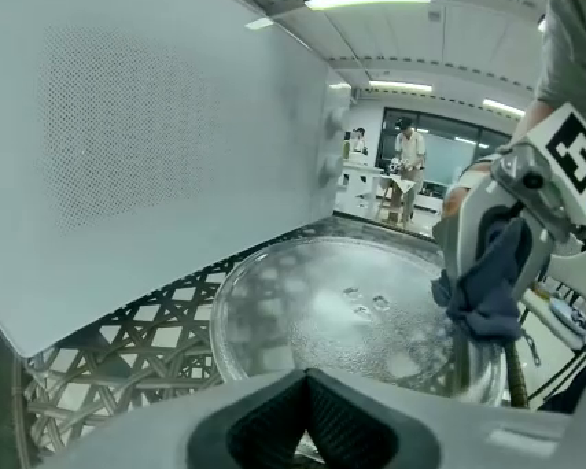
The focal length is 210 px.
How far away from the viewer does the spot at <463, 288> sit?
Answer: Approximately 12.8 cm.
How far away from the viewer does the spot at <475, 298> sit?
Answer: Approximately 12.2 cm.
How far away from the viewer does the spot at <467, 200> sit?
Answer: Approximately 14.1 cm.
